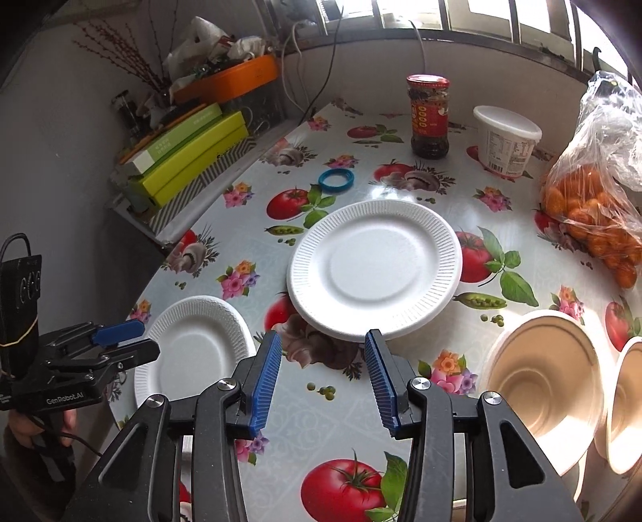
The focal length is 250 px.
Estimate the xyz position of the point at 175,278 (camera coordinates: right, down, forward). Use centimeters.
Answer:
(-21.5, 0.9, 32.1)

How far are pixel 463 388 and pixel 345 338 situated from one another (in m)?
0.110

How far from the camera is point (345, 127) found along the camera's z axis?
0.474 metres

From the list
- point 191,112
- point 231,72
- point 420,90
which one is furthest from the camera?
point 191,112

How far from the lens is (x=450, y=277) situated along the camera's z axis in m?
0.195

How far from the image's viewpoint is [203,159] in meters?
0.442

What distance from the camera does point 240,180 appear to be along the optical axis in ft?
1.300

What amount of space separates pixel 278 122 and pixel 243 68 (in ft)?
0.716

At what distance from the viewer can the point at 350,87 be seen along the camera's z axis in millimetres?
465

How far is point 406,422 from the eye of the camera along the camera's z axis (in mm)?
62

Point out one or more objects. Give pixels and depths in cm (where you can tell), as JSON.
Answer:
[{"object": "larger-looking bowl", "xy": [547, 387]}, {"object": "jar", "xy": [429, 117], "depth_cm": 28.4}]

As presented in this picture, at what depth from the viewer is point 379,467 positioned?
0.142 meters

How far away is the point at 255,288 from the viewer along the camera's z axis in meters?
0.272

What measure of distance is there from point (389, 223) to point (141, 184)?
44.8 cm

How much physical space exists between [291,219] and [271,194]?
0.261ft

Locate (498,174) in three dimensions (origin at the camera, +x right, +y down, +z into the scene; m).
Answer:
(0.283, -0.157, 0.293)

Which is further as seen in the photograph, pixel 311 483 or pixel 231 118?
pixel 231 118

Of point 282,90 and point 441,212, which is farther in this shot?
point 282,90
